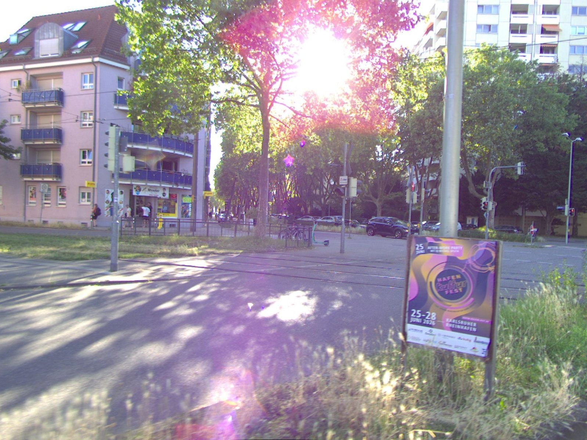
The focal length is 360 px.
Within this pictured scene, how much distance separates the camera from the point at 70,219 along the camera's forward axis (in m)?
24.1

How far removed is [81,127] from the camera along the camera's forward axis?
87.7 feet

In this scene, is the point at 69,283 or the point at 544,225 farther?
the point at 544,225

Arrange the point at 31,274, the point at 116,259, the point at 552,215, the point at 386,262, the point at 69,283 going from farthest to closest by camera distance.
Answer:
the point at 552,215 → the point at 386,262 → the point at 116,259 → the point at 31,274 → the point at 69,283

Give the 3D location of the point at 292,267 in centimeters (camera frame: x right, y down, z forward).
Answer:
(-5, 127, 995)

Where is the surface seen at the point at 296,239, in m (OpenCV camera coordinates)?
(0.11, 0.86, 16.93)

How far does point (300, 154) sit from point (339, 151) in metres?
5.21

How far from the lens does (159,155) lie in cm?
3143

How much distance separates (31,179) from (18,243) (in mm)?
19216

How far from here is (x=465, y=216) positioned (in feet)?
170

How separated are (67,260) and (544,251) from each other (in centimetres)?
1963

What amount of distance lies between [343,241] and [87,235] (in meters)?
13.0

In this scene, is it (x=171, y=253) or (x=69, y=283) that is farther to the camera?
(x=171, y=253)

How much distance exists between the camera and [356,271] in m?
9.81

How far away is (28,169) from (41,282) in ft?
86.2

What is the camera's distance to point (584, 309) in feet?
19.2

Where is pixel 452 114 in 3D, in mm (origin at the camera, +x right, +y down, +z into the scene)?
(1288, -816, 2989)

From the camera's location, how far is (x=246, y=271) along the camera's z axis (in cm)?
926

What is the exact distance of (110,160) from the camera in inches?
347

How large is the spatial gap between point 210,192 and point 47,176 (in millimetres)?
12815

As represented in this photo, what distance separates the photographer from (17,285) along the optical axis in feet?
21.6

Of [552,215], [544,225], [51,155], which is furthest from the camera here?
[552,215]

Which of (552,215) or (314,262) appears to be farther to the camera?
(552,215)
